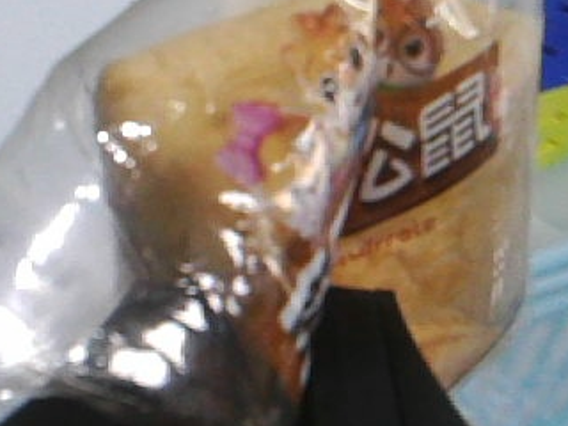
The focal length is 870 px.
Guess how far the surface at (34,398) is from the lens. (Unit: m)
0.089 m
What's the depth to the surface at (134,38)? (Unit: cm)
11.2 cm
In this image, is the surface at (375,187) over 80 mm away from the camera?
yes
